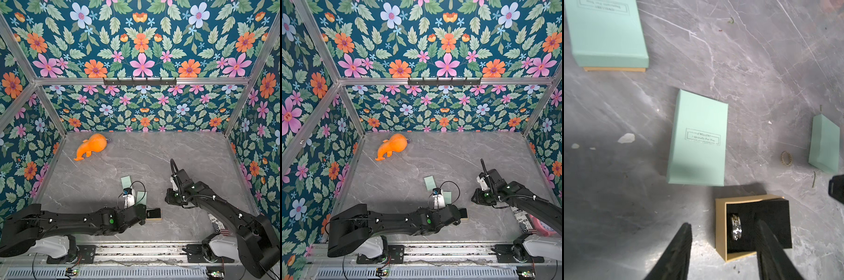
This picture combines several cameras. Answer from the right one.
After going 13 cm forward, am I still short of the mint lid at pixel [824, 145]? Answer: Yes
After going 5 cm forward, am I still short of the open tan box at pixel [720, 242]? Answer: No
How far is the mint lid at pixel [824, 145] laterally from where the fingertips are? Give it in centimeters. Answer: 15.5 cm right, more or less.
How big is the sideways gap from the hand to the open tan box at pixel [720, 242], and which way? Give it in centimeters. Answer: About 0.6 cm left.
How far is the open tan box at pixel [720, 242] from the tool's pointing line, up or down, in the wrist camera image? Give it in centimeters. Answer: Move 6.4 cm down.
